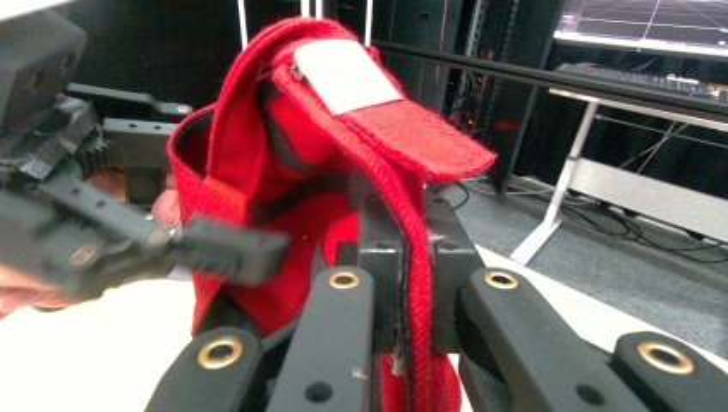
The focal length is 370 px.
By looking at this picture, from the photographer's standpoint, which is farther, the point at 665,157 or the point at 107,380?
the point at 665,157

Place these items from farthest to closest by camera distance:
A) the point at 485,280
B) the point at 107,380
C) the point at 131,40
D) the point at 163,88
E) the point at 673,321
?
the point at 673,321 > the point at 163,88 > the point at 131,40 > the point at 107,380 > the point at 485,280

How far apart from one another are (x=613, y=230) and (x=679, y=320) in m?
0.58

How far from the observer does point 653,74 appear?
4.285 feet

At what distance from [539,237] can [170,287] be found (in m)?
1.59

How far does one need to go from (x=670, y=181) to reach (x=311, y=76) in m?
2.14

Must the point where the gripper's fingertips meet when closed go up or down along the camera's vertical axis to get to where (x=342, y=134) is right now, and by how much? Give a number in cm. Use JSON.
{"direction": "up", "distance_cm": 2.3}

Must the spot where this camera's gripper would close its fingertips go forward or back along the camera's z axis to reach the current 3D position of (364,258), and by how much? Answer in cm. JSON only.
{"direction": "back", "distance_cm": 3.3}

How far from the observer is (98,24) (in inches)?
40.25

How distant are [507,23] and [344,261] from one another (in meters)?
2.16

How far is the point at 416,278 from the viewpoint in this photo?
8.0 centimetres

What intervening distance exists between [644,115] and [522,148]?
63.4 centimetres

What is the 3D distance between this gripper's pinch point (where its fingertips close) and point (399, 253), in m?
0.03

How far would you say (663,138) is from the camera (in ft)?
5.16

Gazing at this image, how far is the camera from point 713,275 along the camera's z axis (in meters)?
1.58

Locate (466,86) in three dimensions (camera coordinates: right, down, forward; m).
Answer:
(0.567, -0.654, 2.051)

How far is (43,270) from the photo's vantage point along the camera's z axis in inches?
4.62

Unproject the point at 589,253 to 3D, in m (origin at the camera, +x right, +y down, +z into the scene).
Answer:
(1.022, 0.216, 1.674)

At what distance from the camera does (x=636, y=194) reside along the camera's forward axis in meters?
1.51

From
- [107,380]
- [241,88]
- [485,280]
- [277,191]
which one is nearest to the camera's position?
[485,280]

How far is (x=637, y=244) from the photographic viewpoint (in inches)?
69.01

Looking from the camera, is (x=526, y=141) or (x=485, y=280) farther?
(x=526, y=141)

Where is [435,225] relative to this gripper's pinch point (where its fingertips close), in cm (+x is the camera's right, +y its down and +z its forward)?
(0.9, -0.2, -2.2)

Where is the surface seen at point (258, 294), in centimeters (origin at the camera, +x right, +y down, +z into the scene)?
(-4.9, 4.2, 17.5)

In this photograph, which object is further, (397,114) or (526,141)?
(526,141)

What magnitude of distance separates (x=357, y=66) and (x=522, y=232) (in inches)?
72.58

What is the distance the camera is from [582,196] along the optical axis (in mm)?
2046
